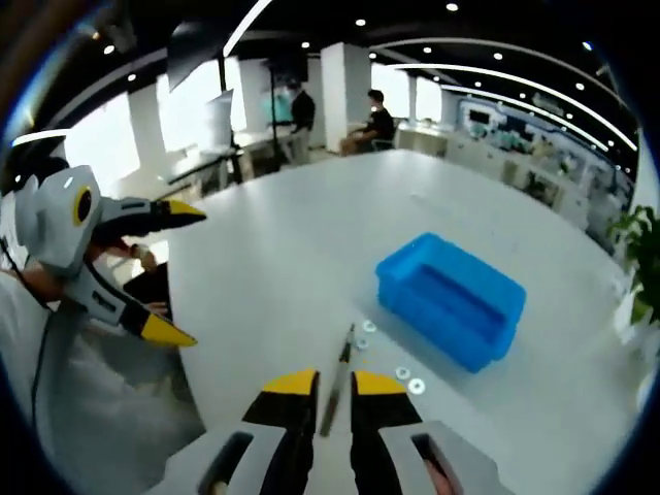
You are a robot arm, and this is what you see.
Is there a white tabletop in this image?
yes

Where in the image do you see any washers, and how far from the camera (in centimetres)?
418,387, 17.7 centimeters

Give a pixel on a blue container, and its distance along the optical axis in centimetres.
453,299, 25.4 centimeters

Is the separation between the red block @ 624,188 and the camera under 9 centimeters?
not in view

